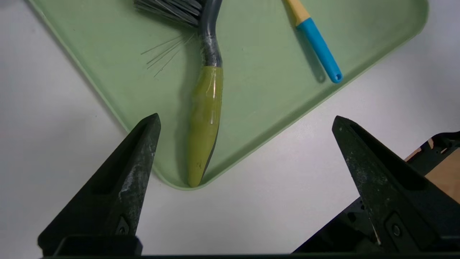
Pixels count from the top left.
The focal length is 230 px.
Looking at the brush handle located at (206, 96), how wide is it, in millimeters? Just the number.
26
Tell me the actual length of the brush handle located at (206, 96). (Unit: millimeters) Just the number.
108
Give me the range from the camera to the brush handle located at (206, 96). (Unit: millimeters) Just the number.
210
